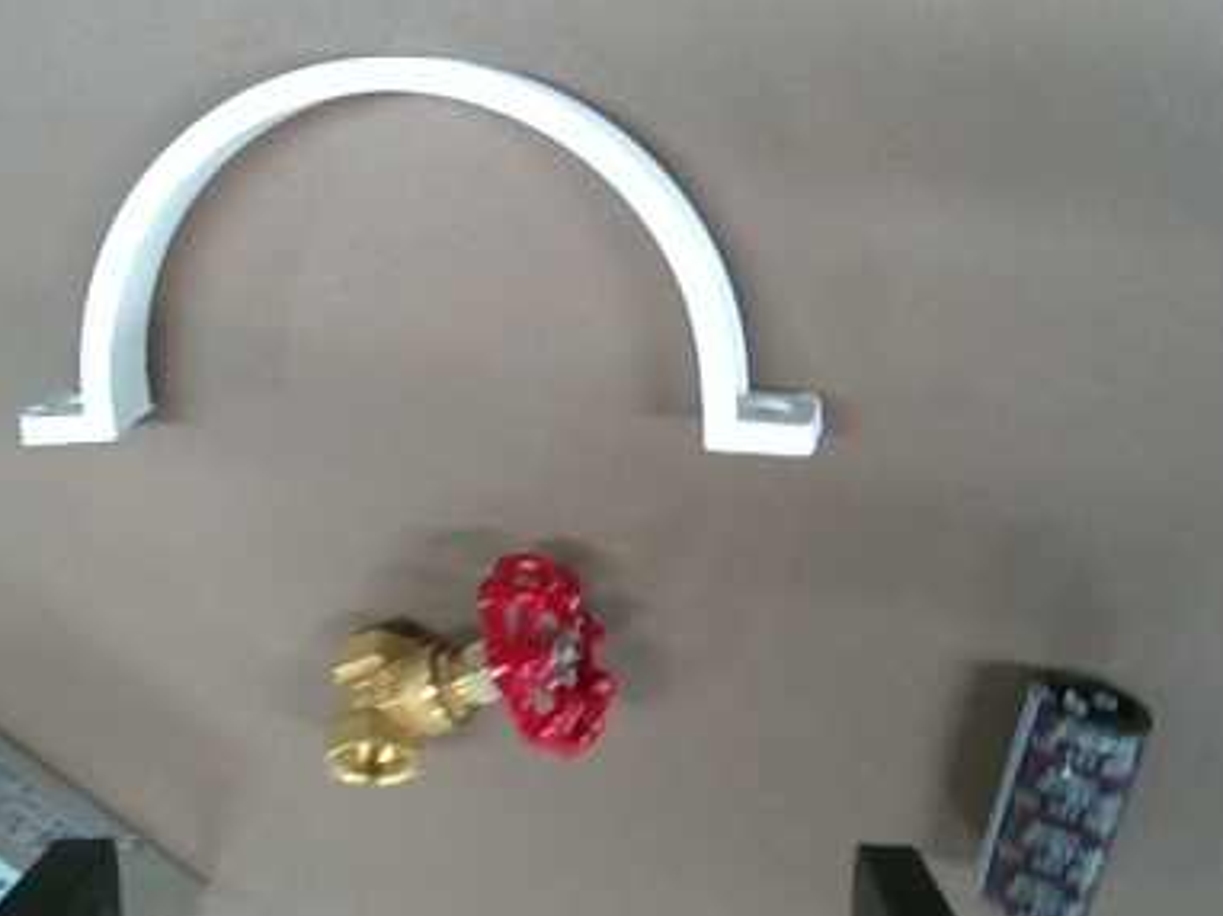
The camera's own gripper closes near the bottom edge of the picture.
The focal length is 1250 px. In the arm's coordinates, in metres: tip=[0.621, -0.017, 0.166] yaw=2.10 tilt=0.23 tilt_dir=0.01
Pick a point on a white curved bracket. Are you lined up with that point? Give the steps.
White curved bracket: pixel (750, 421)
Spot straight below the gripper: (599, 493)
Gap right in the picture ≈ 0.038 m
Gap up in the picture ≈ 0.027 m
Picture right, in the arm's axes = (cos(yaw), sin(yaw)) = (cos(2.10), sin(2.10)) = (-0.505, 0.863)
Picture up, in the arm's axes = (-sin(yaw), cos(yaw)) = (-0.863, -0.505)
Move = gap right × picture right + gap up × picture up = 0.038 × (-0.505, 0.863) + 0.027 × (-0.863, -0.505) = (-0.042, 0.019) m
Goal = tip + move = (0.621, -0.017) + (-0.042, 0.019) = (0.579, 0.002) m
Length of the move = √((-0.042)² + 0.019²) = 0.046 m
Lined up (within 0.02 m)? 0.046 ≥ 0.02, so no
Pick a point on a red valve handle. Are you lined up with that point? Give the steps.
Red valve handle: pixel (542, 638)
Spot straight below the gripper: (599, 493)
Gap right in the picture ≈ -0.011 m
Gap up in the picture ≈ -0.026 m
Picture right, in the arm's axes = (cos(yaw), sin(yaw)) = (cos(2.10), sin(2.10)) = (-0.505, 0.863)
Picture up, in the arm's axes = (-sin(yaw), cos(yaw)) = (-0.863, -0.505)
Move = gap right × picture right + gap up × picture up = -0.011 × (-0.505, 0.863) + (-0.026) × (-0.863, -0.505) = (0.028, 0.004) m
Goal = tip + move = (0.621, -0.017) + (0.028, 0.004) = (0.649, -0.013) m
Length of the move = √(0.028² + 0.004²) = 0.028 m
Lined up (within 0.02 m)? 0.028 ≥ 0.02, so no
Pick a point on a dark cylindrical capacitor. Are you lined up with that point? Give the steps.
Dark cylindrical capacitor: pixel (1083, 731)
Spot straight below the gripper: (599, 493)
Gap right in the picture ≈ 0.120 m
Gap up in the picture ≈ -0.050 m
Picture right, in the arm's axes = (cos(yaw), sin(yaw)) = (cos(2.10), sin(2.10)) = (-0.505, 0.863)
Picture up, in the arm's axes = (-sin(yaw), cos(yaw)) = (-0.863, -0.505)
Move = gap right × picture right + gap up × picture up = 0.120 × (-0.505, 0.863) + (-0.050) × (-0.863, -0.505) = (-0.017, 0.129) m
Goal = tip + move = (0.621, -0.017) + (-0.017, 0.129) = (0.604, 0.112) m
Length of the move = √((-0.017)² + 0.129²) = 0.130 m
Lined up (within 0.02 m)? 0.130 ≥ 0.02, so no
